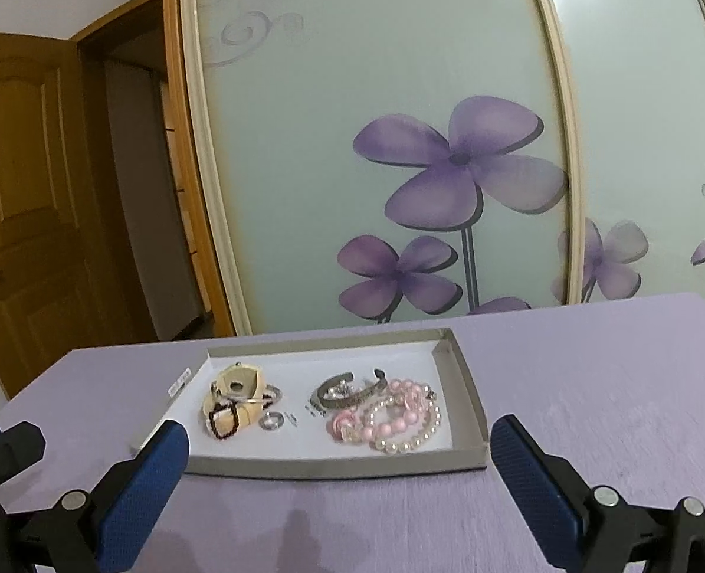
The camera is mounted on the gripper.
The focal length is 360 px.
Estimate depth: pixel 413,253. Report lengths in cm.
=> 79.2
Tell me how far it is between the shallow grey cardboard tray near 341,468 and pixel 457,352. Report lengths in cm.
=> 17.8
Order the lilac-covered table near 607,394 and pixel 232,26 by distance to the camera: which is closest?
=> lilac-covered table near 607,394
Please report how much more distance separates the camera from pixel 457,352 than from the shallow grey cardboard tray near 341,468. Report lengths in cm.
=> 12.3
So how far away from us is pixel 97,125 in this picture? Report lengths in cm.
=> 142.2
How big is the depth gap between pixel 317,398 and pixel 264,455? Report lengths in cm.
=> 7.1
Let me know the depth of pixel 396,502. Report lengths in cm.
=> 21.2
